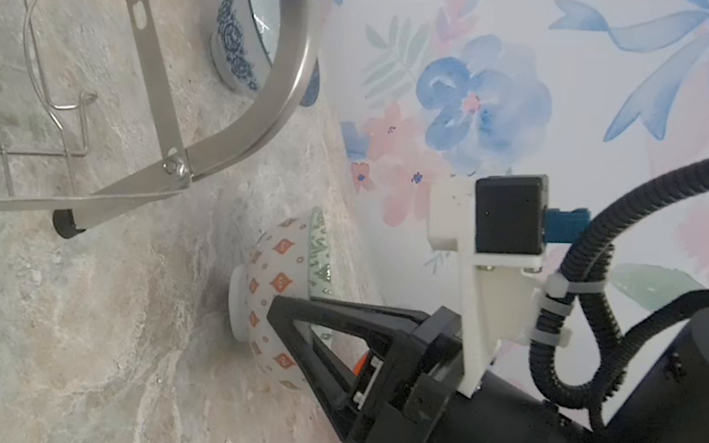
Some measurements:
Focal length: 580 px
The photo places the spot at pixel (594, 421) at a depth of 30.3 cm.
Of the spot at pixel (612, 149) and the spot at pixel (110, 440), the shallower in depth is the spot at pixel (110, 440).
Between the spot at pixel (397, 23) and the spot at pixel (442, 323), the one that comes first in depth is the spot at pixel (442, 323).
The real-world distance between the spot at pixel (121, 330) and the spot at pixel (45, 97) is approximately 12.3 cm.
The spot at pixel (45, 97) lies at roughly 27.6 cm from the camera.
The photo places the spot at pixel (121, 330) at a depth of 29.1 cm.
